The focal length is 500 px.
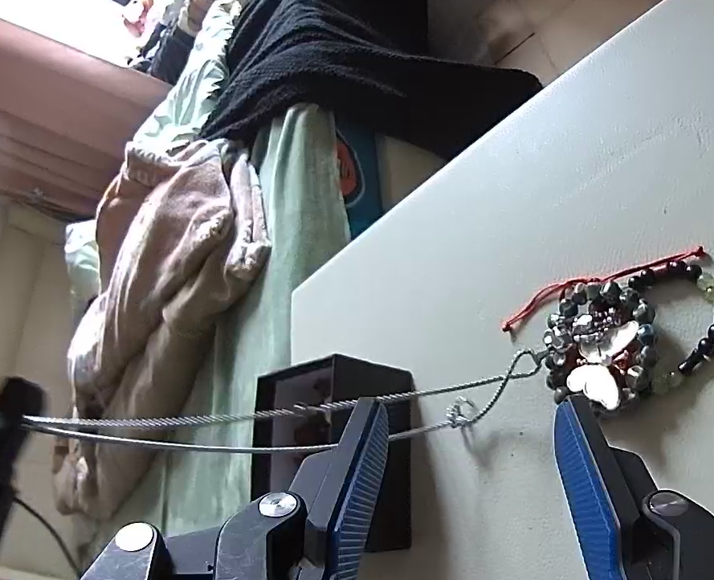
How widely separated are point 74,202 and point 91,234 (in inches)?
45.85

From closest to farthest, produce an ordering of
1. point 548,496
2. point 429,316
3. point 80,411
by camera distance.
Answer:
point 548,496 < point 429,316 < point 80,411

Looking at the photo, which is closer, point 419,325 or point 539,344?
point 539,344

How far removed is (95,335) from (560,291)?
817mm

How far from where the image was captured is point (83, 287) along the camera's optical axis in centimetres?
121.2

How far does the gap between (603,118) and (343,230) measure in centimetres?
38.9

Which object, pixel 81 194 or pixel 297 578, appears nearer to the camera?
pixel 297 578

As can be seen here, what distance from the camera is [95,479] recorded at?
41.97 inches

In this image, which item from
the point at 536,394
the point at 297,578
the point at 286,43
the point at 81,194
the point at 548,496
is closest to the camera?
the point at 297,578

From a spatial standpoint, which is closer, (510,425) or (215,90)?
(510,425)

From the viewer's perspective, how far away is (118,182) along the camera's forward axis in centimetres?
79.6

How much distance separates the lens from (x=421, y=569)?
0.835 feet

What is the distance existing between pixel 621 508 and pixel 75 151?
2337 millimetres

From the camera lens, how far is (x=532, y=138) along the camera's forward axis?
273 millimetres

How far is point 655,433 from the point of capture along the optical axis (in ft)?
0.559

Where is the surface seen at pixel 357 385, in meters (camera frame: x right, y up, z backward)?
(0.000, -0.054, -0.280)

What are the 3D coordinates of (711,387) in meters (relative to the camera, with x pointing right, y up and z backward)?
(0.136, -0.040, -0.155)

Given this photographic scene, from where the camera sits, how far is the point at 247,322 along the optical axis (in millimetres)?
555

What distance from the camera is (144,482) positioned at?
0.819m

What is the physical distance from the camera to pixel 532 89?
87.3 centimetres

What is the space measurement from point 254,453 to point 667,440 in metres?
0.262

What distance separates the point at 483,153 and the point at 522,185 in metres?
0.048

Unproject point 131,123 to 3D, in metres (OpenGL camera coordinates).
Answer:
(-0.959, 0.659, -1.809)
